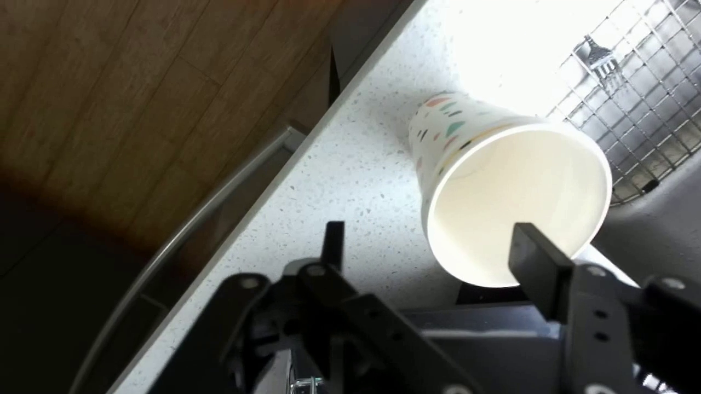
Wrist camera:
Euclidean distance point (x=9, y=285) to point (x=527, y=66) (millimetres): 1180
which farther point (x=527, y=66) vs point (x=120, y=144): point (x=120, y=144)
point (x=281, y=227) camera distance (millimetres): 323
